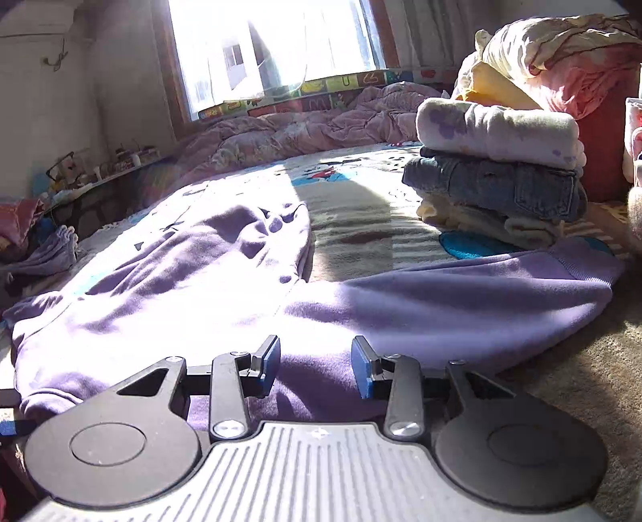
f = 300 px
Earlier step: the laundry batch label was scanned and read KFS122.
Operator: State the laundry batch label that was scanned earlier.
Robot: The scanned laundry batch label was KFS122.
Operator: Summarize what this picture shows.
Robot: A two-armed gripper faces a purple garment spread out on a sunlit bed, with a stack of folded clothes and rumpled bedding nearby.
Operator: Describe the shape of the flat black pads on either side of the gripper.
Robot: The black pads are rounded, with a circle outlined on each.
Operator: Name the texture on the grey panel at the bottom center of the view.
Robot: Parallel raised ridges
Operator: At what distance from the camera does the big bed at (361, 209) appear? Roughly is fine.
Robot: 407mm
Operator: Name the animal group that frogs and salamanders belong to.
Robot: Amphibians
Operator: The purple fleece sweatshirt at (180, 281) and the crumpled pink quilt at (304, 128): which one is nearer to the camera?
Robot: the purple fleece sweatshirt
